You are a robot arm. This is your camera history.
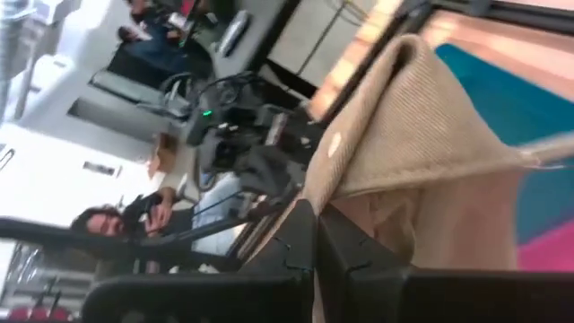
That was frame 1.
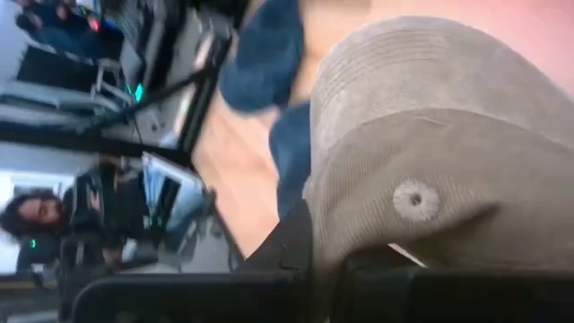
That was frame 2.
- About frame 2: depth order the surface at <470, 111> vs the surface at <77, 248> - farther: The surface at <77, 248>.
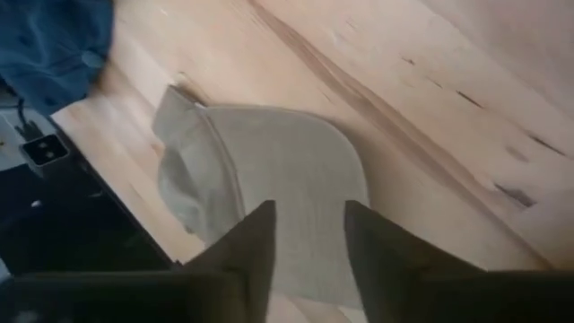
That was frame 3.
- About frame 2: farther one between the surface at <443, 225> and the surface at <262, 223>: The surface at <262, 223>.
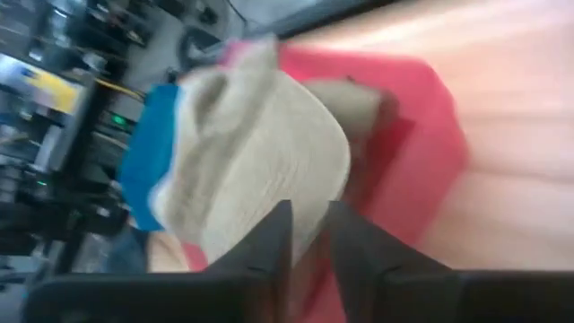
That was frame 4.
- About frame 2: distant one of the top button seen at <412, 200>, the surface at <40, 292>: The surface at <40, 292>.
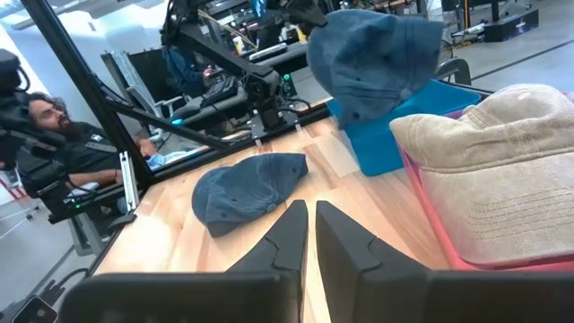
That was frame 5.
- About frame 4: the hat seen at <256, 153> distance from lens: 0.17 metres.
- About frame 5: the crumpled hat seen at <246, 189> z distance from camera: 0.48 metres.
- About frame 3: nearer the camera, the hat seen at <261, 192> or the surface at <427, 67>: The surface at <427, 67>.
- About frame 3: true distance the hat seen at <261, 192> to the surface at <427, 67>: 0.11 metres.
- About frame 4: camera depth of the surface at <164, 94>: 0.54 metres.
